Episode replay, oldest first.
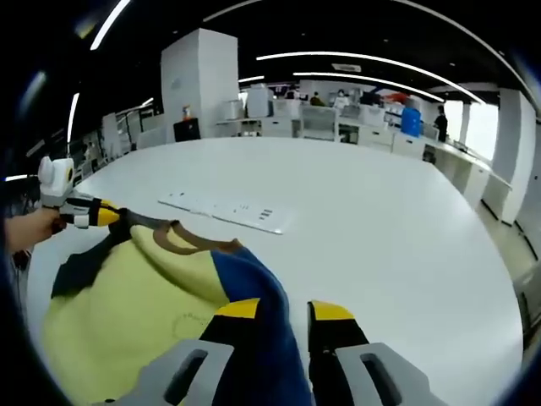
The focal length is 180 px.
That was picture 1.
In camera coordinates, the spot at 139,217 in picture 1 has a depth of 0.22 m.
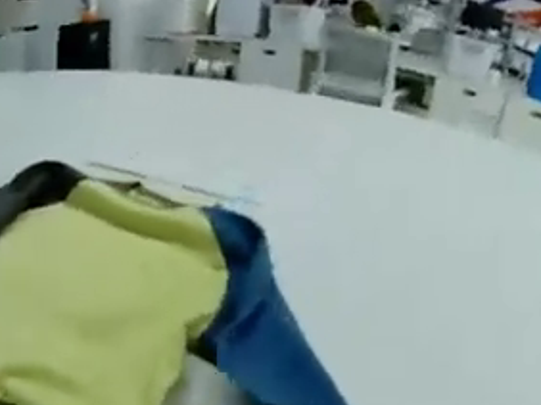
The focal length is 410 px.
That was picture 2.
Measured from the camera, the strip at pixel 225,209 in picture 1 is 0.28 m away.
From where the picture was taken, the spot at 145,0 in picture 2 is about 2.66 m away.
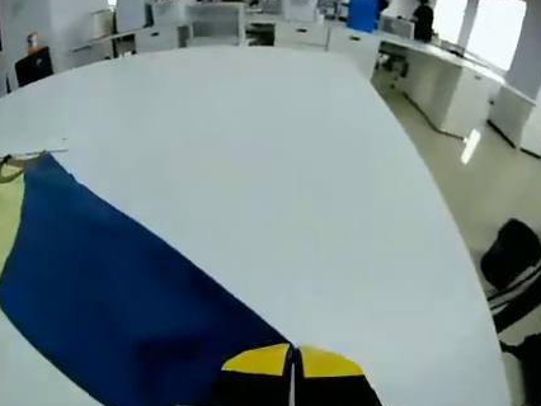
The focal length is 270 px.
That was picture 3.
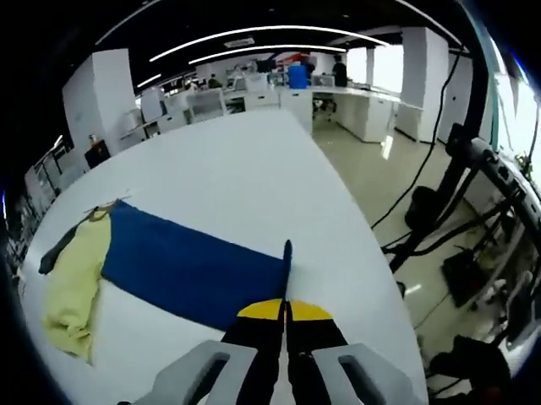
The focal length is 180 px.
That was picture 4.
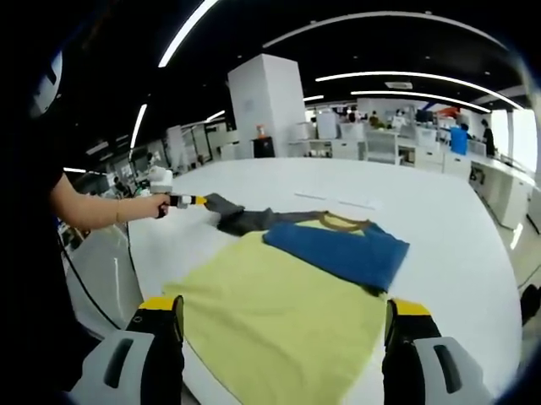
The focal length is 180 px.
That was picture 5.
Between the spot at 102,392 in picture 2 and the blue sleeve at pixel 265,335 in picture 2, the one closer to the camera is the spot at 102,392 in picture 2.
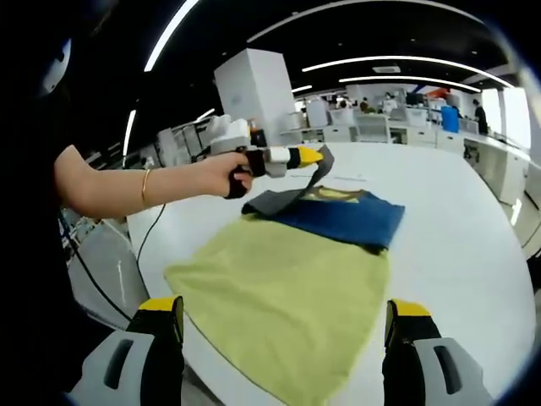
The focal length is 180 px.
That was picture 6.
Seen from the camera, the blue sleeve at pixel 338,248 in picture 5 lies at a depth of 0.33 m.
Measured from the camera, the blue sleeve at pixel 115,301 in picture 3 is 0.14 m away.
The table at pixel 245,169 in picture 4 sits 0.34 m from the camera.
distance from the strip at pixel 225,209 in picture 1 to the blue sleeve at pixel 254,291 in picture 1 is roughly 0.19 m
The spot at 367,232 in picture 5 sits 0.36 m from the camera.
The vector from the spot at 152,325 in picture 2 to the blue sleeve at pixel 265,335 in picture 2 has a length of 0.09 m.
